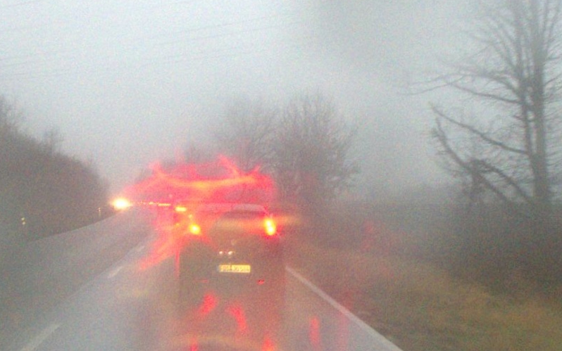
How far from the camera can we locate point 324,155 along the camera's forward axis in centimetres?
6664

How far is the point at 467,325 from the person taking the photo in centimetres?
1529

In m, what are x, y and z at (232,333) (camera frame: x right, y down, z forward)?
(-0.71, 2.19, 16.52)

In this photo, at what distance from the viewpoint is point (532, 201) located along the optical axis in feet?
115

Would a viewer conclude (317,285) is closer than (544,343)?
No

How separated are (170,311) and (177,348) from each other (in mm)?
518

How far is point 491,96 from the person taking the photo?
36698 mm

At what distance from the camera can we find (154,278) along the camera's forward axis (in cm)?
1667

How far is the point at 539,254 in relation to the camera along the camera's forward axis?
79.6 feet

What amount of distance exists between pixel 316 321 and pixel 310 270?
2.37ft

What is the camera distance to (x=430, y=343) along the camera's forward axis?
1256 cm

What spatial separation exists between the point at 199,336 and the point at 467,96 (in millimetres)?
22207

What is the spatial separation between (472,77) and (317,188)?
32891mm

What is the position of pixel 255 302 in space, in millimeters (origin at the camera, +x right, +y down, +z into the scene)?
(-371, 1770, 16566)

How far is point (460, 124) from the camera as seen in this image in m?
36.6

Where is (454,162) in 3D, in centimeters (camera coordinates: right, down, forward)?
(541, -38, 3578)

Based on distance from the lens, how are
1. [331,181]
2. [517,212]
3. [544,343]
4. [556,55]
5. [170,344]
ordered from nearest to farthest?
1. [544,343]
2. [170,344]
3. [517,212]
4. [556,55]
5. [331,181]

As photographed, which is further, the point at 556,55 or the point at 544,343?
the point at 556,55

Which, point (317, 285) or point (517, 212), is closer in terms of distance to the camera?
point (317, 285)

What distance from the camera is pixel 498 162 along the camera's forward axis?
1461 inches

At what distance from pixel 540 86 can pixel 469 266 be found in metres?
8.21

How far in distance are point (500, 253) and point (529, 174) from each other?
10893mm

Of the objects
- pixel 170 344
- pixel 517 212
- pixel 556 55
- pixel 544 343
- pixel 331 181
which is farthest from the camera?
pixel 331 181
